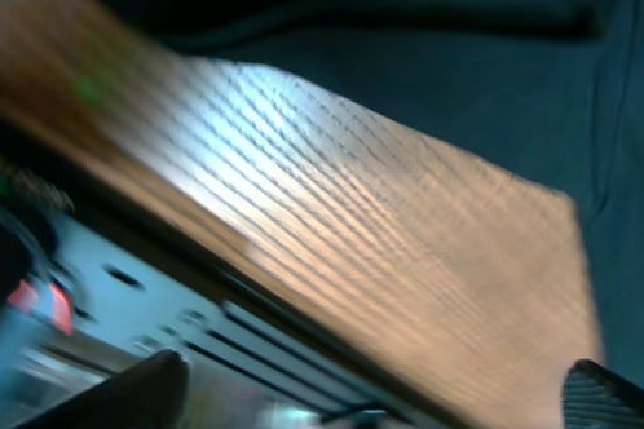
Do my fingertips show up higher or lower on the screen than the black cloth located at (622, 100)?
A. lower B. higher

A

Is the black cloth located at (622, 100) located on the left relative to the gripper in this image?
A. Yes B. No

B

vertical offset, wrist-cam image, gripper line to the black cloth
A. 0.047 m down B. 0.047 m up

B

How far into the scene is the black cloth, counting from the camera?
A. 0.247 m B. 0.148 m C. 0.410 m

B

